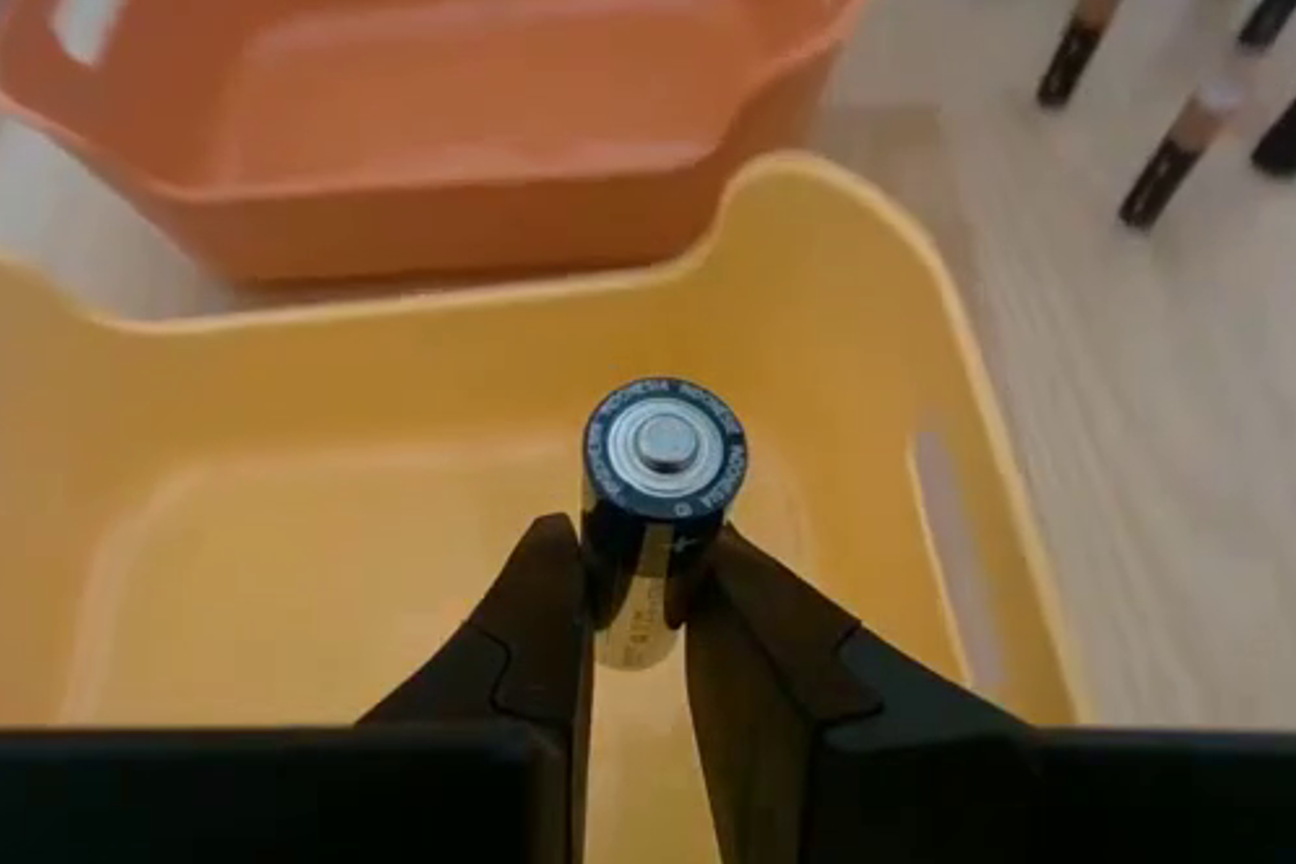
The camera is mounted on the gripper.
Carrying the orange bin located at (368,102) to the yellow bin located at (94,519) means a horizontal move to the left in the frame.
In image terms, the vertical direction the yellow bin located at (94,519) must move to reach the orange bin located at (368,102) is up.
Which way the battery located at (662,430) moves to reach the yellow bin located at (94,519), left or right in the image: left.
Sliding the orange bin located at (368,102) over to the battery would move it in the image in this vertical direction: down.
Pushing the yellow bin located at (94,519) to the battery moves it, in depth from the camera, closer
